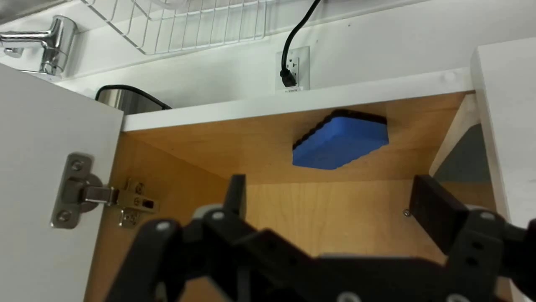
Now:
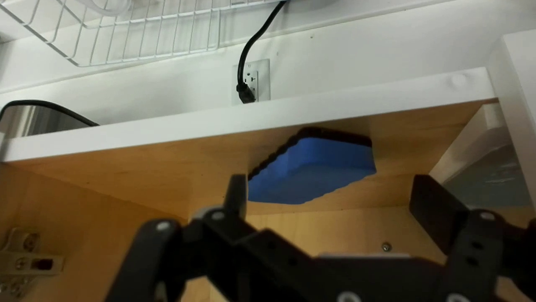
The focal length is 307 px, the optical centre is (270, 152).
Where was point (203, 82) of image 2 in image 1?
[251, 67]
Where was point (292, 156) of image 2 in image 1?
[327, 130]
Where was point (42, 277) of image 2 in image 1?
[147, 214]
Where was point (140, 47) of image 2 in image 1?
[196, 36]
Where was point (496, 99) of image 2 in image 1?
[474, 91]
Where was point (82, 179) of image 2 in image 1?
[170, 146]
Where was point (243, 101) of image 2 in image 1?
[286, 85]
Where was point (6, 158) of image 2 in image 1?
[124, 129]
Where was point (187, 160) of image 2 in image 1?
[249, 132]
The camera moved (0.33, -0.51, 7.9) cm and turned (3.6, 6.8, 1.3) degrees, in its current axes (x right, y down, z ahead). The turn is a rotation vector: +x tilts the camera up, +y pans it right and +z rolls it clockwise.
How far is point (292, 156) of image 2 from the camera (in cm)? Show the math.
Same point in image 1: (327, 130)
Lens distortion: small
Corrected for the turn = (327, 130) rotated by (-3.6, -6.8, -1.3) degrees = (290, 149)
Shift in y = 149 - 156 = -7 px, too small to triangulate
Depth by eye ≈ 18.6 cm
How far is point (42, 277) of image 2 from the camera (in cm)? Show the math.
Same point in image 1: (147, 214)
Lens distortion: small
Corrected for the turn = (147, 214) rotated by (-3.6, -6.8, -1.3) degrees = (102, 242)
Shift in x = 102 - 42 = 60 px
Pixels from centre = 102 - 270 = -168 px
Depth = (focal length × move right - pixels from centre × move ahead) / shift = (307 × 0.33 - (-168) × 7.9) / 60 = (101.31 - (-1327.2)) / 60 = 1428.51 / 60 = 23.8 cm
